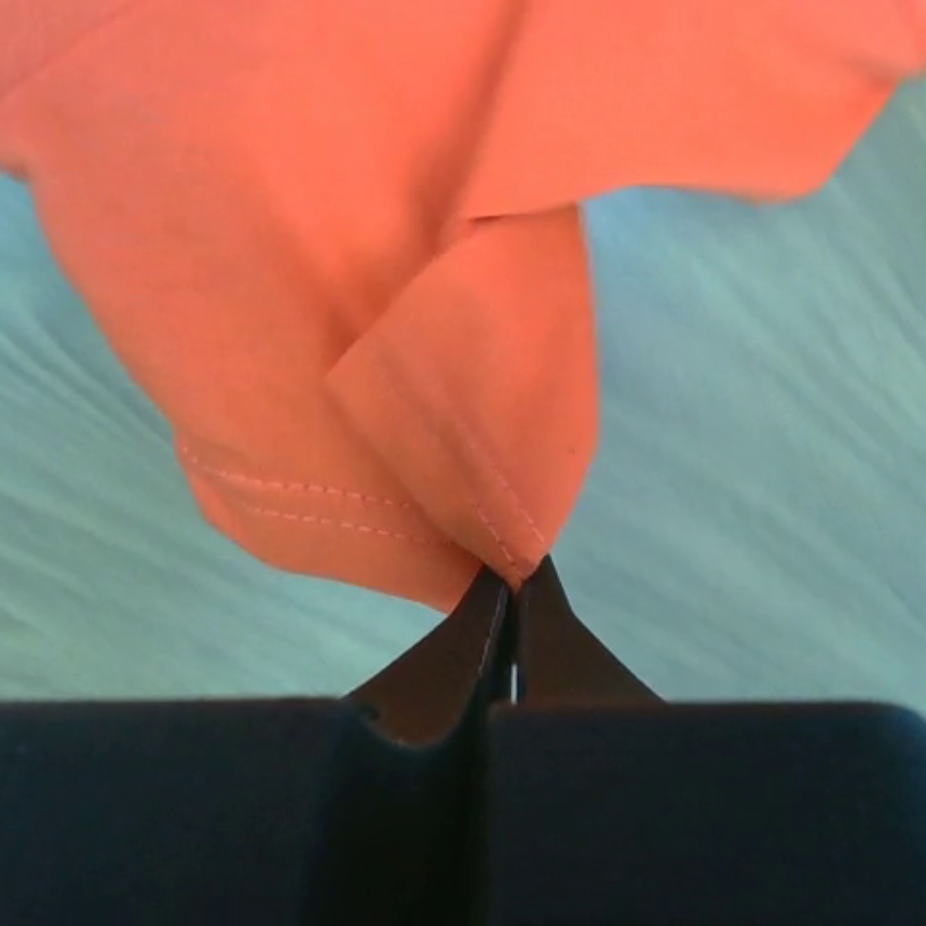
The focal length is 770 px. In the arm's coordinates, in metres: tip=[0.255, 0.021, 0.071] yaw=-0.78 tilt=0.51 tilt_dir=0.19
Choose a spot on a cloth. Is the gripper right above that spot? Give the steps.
Cloth: at (305, 201)
Spot straight below the gripper: (465, 457)
Offset right in the image ≈ -0.031 m
Offset up in the image ≈ 0.065 m
Image right, in the arm's axes = (cos(yaw), sin(yaw)) = (cos(-0.78), sin(-0.78)) = (0.711, -0.703)
Image up, in the arm's axes = (-sin(yaw), cos(yaw)) = (0.703, 0.711)
Move = offset right * image right + offset up * image up = -0.031 * (0.711, -0.703) + 0.065 * (0.703, 0.711) = (0.024, 0.068) m
New position = tip + move = (0.255, 0.021) + (0.024, 0.068) = (0.279, 0.089) m
Length of the move = sqrt(0.024^2 + 0.068^2) = 0.072 m
Lined up (within 0.02 m)? 0.072 >= 0.02, so no
